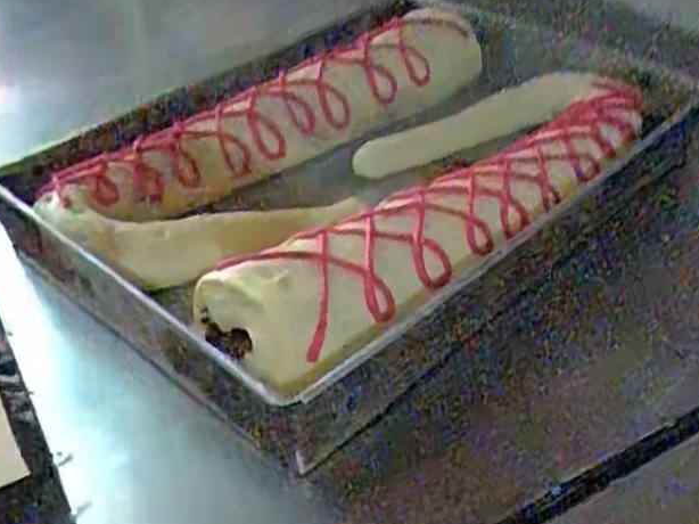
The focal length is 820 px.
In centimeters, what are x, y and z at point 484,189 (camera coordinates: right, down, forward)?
(10.2, -5.5, 61.9)

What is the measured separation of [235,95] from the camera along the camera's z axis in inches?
28.76

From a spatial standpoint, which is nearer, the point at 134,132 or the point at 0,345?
the point at 134,132

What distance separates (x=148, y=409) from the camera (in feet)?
1.724

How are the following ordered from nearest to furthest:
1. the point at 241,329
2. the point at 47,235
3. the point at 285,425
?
the point at 285,425 → the point at 241,329 → the point at 47,235

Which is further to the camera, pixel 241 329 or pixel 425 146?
pixel 425 146

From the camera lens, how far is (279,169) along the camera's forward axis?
76.3 centimetres

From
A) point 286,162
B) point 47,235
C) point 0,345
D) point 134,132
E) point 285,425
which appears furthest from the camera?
point 0,345

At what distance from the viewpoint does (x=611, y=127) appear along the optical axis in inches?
27.31

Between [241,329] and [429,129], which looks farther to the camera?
[429,129]

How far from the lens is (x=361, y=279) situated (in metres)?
0.535

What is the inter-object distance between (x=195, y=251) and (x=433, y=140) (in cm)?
27.2

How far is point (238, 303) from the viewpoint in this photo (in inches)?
19.67

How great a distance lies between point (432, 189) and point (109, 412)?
273mm

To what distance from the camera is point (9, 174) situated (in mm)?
696

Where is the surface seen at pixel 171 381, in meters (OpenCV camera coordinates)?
(-0.114, 0.076, 0.523)

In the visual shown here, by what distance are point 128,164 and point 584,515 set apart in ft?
1.447

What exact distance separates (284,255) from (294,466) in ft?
0.462

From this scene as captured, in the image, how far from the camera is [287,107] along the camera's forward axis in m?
0.776

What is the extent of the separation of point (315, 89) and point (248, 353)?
34.9 cm

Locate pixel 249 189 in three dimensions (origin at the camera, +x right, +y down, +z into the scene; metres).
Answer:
(-0.092, -0.067, 0.754)

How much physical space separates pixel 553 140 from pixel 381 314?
253 mm

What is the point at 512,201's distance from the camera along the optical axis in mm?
639
